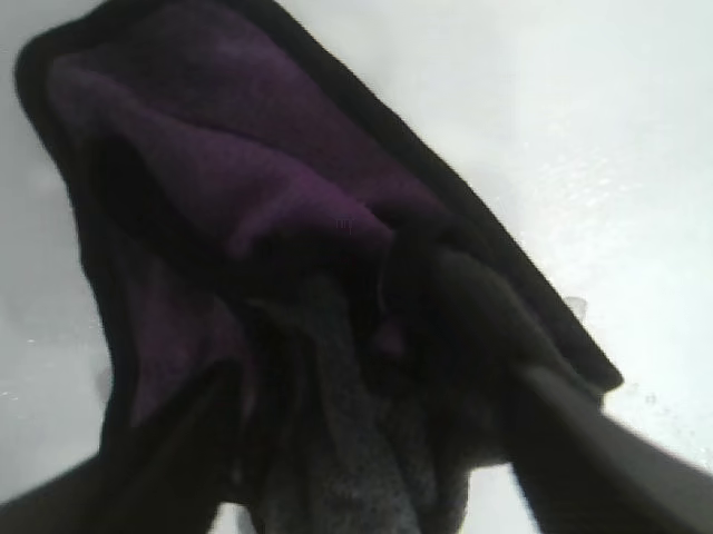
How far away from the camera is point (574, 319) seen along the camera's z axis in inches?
5.60

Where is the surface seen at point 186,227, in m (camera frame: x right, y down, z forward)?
(-0.041, -0.006, 0.136)

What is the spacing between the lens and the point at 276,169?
0.427 feet

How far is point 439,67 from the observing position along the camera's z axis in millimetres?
134

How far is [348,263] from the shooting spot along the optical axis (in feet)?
0.432

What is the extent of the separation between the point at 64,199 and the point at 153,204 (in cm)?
2.3

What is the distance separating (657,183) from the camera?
0.139 metres

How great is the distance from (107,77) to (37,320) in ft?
0.210

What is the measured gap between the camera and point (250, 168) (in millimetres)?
130

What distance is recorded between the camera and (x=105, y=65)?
5.11 inches

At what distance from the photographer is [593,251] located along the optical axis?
14.2 centimetres

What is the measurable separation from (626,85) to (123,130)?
0.117 m

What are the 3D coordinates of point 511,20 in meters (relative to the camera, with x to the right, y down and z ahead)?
(0.035, -0.054, 0.132)

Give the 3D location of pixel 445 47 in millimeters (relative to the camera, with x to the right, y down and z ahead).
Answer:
(20, -48, 133)

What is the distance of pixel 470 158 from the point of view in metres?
0.138

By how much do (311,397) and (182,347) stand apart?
0.116 feet

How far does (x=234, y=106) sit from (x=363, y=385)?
0.071 meters

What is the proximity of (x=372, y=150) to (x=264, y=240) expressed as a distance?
33 millimetres
